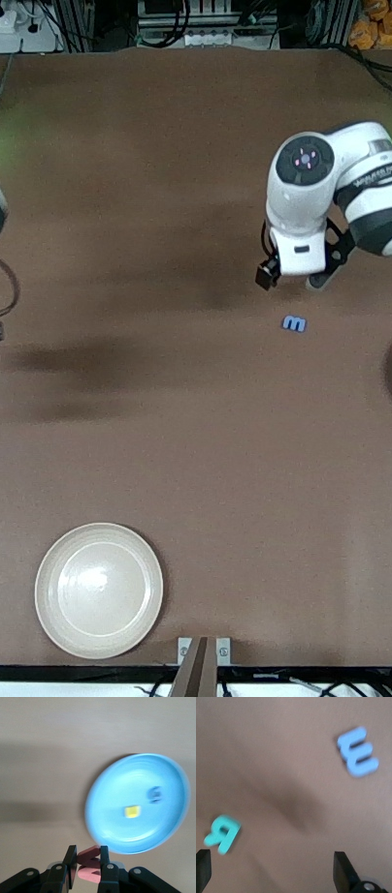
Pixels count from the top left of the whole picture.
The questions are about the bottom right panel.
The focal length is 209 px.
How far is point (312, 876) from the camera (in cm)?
20.5
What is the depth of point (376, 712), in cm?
17.2
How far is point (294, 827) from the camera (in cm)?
19.8
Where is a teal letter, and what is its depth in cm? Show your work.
Location: (222, 834)
Opposite edges: (216, 844), (231, 817)
Apparent size = √((231 − 216)² + (844 − 817)²) = 31 px
Physical size ≈ 3.0 cm
Distance from the camera = focal length × physical size ÷ apparent size = 209 × 3.0 ÷ 31 = 20.2 cm
